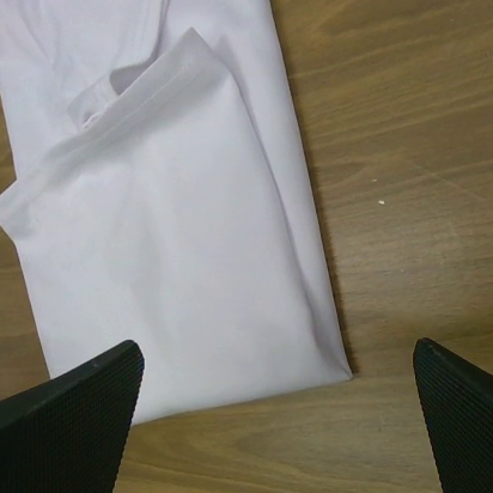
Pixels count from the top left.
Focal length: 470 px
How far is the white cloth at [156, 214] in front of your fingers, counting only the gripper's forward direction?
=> 130 mm
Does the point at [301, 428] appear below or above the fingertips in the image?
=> below
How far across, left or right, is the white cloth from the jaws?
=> 74 mm left
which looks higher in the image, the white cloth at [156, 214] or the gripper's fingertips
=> the white cloth at [156, 214]
